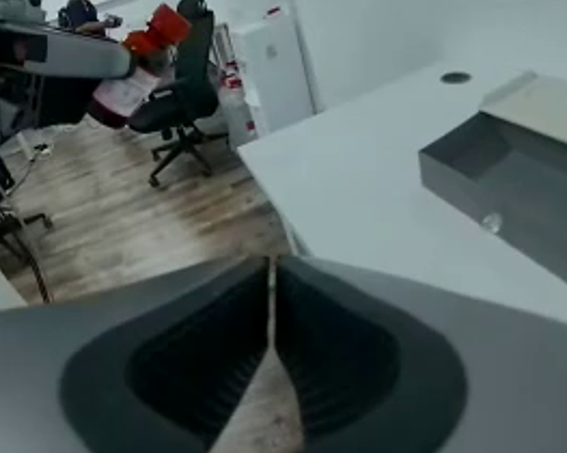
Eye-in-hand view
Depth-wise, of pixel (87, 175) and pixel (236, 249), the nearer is pixel (236, 249).
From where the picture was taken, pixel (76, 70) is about 0.18 meters away.
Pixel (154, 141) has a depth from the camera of 2.33 meters.
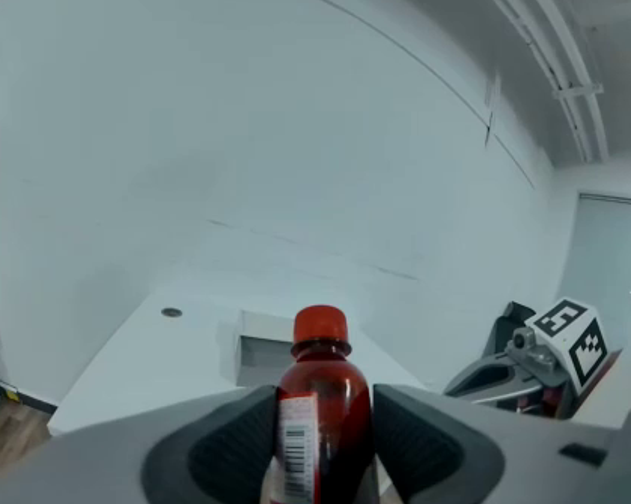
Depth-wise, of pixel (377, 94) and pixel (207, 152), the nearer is pixel (207, 152).
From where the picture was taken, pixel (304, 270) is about 0.84 meters away.
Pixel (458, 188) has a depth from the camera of 1.05 meters.
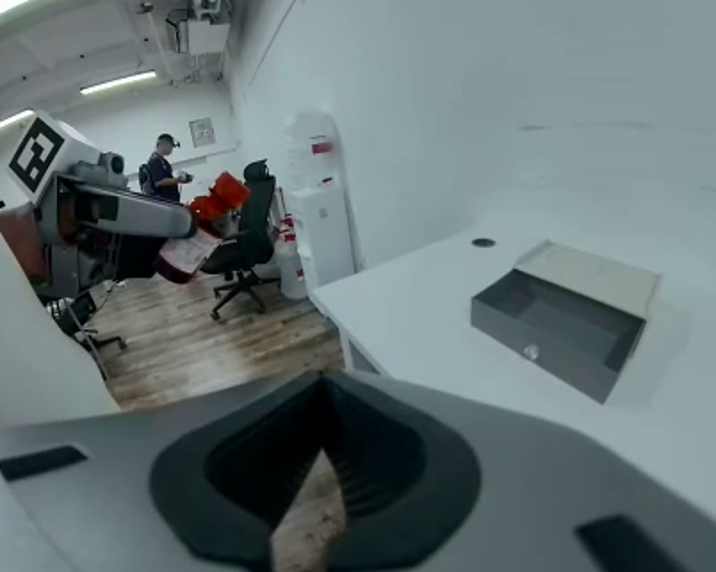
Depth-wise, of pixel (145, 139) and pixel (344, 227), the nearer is pixel (344, 227).
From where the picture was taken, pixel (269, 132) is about 2.18 meters away.
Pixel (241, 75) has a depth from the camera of 2.38 meters.
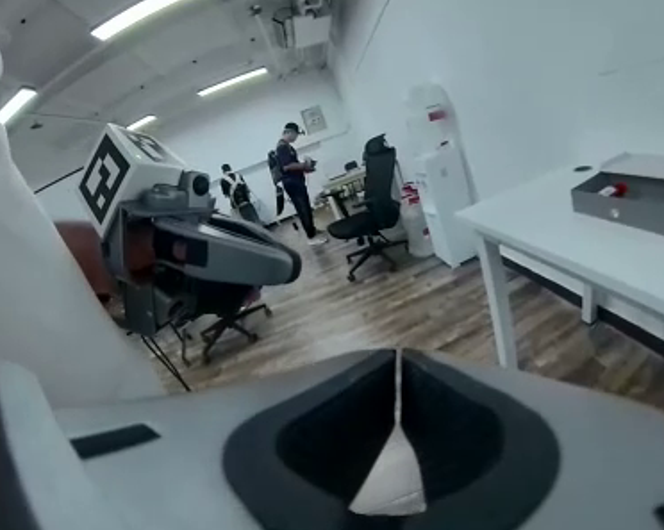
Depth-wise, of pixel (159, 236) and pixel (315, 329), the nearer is pixel (159, 236).
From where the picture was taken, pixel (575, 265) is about 0.31 meters away.
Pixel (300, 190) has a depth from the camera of 3.22 meters.
